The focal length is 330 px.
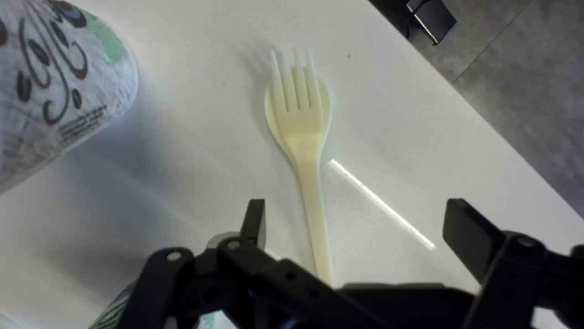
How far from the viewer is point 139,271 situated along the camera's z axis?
217 mm

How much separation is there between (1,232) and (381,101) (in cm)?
24.0

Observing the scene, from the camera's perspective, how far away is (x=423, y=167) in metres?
0.201

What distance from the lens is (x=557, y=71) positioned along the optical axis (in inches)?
41.26

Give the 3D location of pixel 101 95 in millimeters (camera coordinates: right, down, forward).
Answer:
(-76, -28, 133)

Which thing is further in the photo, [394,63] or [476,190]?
[476,190]

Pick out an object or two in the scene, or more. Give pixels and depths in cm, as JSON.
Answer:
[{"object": "fork", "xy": [302, 125], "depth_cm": 18.7}, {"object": "spoon", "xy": [326, 98], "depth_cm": 18.6}]

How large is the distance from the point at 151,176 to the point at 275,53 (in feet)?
0.333

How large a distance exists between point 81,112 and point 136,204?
3.80 inches

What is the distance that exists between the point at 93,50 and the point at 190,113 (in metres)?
0.064

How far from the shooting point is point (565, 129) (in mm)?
1107

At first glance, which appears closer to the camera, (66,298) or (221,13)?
(221,13)

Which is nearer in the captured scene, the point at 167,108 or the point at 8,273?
the point at 167,108

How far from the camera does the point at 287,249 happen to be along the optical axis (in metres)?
0.215

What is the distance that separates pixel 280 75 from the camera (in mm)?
182

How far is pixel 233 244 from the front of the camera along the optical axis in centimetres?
11.4

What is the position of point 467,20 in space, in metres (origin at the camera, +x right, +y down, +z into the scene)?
(0.514, -0.432, 0.994)

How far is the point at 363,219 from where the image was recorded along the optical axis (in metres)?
0.211
